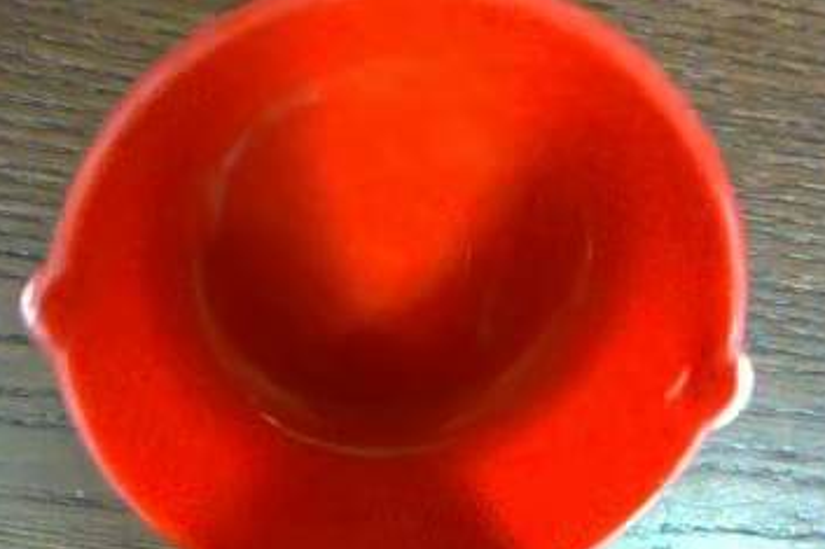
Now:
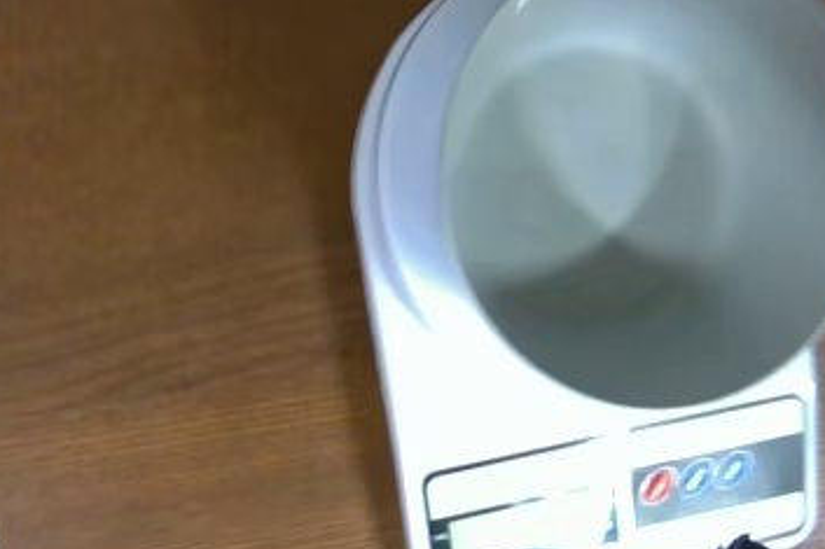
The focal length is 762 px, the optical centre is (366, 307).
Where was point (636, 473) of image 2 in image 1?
out of view
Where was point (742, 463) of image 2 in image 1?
out of view
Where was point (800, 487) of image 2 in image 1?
out of view
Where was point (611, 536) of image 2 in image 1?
out of view
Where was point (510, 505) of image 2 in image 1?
out of view
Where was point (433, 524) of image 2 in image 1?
out of view
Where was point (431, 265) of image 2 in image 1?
out of view
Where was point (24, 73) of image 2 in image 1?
out of view
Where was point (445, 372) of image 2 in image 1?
out of view
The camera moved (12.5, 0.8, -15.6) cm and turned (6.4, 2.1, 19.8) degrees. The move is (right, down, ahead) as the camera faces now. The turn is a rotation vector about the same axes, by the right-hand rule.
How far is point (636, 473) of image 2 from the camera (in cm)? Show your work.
Same point in image 1: out of view, so can't triangulate
Estimated depth: about 26.5 cm
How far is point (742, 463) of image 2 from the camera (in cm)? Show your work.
Same point in image 1: out of view, so can't triangulate
Estimated depth: about 27.1 cm
